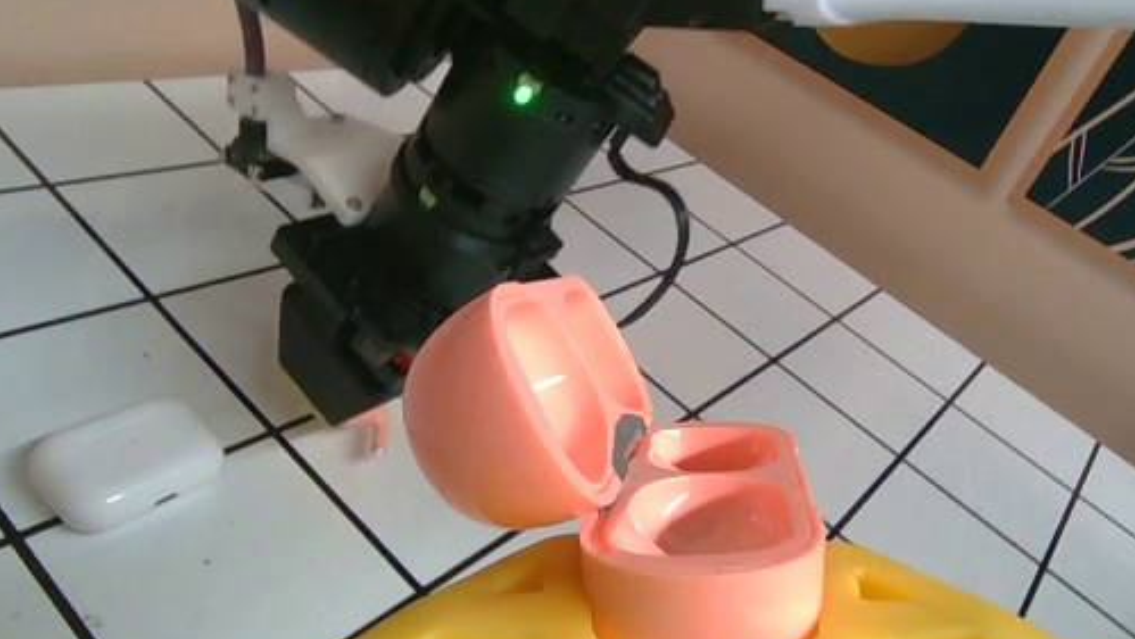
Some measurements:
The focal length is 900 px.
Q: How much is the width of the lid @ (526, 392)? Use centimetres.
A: 2.0cm
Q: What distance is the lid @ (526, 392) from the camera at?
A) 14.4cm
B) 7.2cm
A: B
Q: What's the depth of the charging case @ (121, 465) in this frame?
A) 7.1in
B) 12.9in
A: B
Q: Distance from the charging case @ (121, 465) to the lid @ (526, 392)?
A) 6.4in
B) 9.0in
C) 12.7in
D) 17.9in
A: C
